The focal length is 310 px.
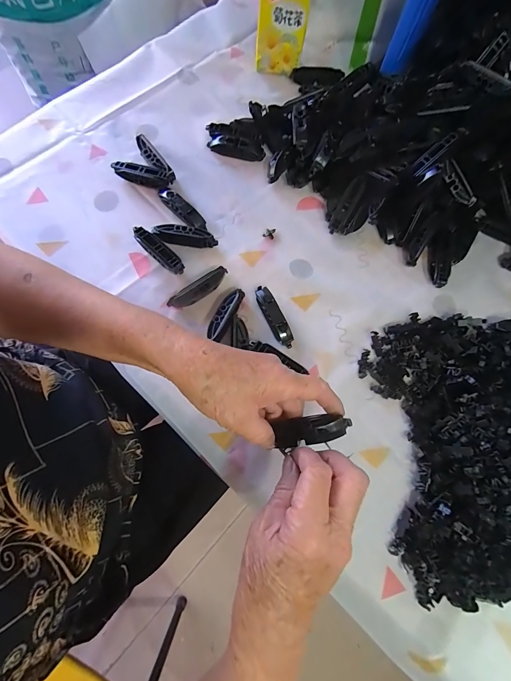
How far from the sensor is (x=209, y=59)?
47.4 cm

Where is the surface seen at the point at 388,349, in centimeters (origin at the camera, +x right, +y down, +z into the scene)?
(16.2, 1.1, 37.6)

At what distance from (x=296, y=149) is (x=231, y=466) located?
15.73 inches

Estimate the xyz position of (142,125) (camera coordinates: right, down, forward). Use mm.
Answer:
(-160, -305, 437)

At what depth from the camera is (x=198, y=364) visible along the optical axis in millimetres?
219

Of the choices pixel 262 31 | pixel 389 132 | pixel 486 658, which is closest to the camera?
pixel 486 658

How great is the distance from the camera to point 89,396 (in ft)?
1.210

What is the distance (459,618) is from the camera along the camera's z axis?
0.304m

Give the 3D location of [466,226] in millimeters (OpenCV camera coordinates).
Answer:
(290, -157, 423)

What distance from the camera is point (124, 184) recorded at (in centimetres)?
41.6

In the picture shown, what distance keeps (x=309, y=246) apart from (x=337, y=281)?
0.197ft

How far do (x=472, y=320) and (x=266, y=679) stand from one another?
38.8 cm

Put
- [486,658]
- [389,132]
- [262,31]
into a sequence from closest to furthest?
[486,658] < [389,132] < [262,31]

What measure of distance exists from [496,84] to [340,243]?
0.247 meters

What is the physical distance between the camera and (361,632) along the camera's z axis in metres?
0.771

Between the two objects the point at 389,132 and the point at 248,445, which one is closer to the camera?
the point at 248,445

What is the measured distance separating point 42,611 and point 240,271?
1.176 ft

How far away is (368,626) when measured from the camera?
1.005 ft

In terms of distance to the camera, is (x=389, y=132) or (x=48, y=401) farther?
(x=389, y=132)

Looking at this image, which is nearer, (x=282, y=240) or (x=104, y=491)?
(x=104, y=491)

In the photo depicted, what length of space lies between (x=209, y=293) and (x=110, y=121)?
299mm

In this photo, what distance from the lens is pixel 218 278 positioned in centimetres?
37.5

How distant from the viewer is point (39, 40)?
70.9 cm
